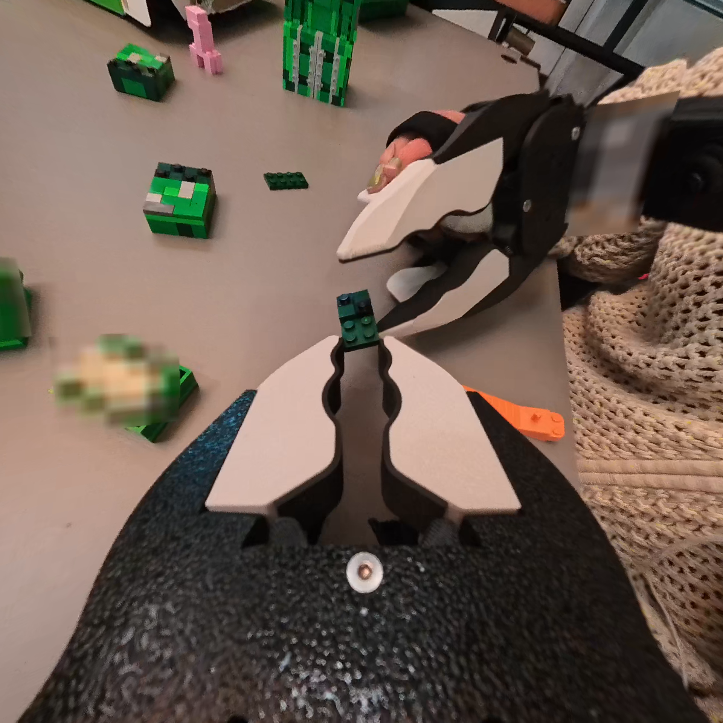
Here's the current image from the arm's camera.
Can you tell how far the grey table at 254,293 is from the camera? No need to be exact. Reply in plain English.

The camera is 7 in from the grey table at 254,293.

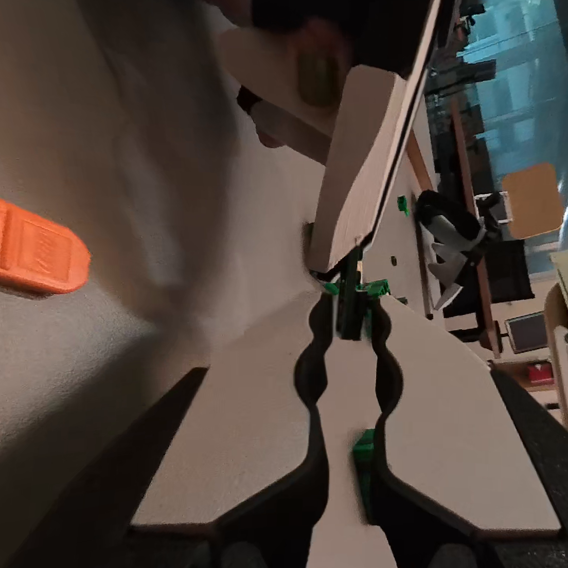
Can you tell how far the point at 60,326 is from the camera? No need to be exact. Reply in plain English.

The camera is 4 in from the point at 60,326.

